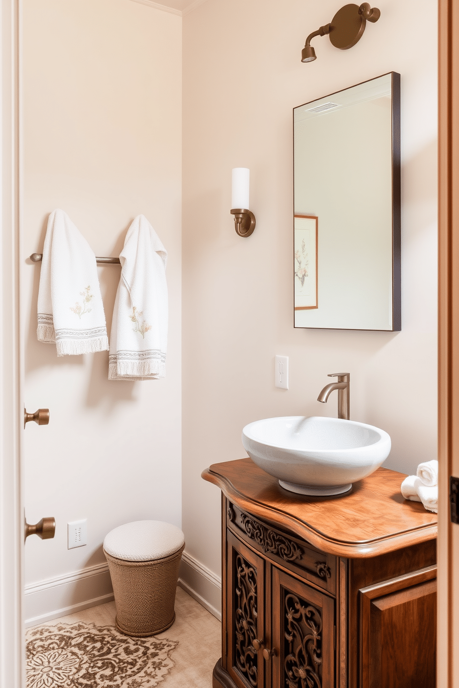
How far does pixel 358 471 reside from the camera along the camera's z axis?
3.97 feet

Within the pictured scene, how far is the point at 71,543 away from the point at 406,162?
1.96 meters

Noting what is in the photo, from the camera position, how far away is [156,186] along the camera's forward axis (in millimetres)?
2438

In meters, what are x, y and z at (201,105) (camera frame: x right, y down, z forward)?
(-0.13, -1.07, 2.36)

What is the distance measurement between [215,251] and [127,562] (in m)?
1.30

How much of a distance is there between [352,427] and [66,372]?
128 centimetres

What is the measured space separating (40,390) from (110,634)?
101cm

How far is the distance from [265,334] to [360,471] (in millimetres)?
872

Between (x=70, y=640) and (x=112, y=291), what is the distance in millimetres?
1415

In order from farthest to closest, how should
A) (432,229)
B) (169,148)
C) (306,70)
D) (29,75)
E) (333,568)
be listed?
1. (169,148)
2. (29,75)
3. (306,70)
4. (432,229)
5. (333,568)

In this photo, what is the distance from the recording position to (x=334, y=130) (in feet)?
5.34

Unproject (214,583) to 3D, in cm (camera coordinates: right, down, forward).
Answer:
(-6, 103, 226)

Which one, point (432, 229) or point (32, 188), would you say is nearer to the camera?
point (432, 229)

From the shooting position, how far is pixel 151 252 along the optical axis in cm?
227

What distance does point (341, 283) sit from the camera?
5.34ft

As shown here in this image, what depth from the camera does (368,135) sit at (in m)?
1.52

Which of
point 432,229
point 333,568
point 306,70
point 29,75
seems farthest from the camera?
point 29,75

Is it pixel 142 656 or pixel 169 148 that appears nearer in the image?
pixel 142 656

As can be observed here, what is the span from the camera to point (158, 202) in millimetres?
2443

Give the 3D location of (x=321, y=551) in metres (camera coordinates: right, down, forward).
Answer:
(0.19, 0.43, 1.10)

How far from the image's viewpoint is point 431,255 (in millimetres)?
1393

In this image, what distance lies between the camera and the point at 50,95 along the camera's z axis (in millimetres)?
2146

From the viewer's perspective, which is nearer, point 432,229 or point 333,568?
point 333,568
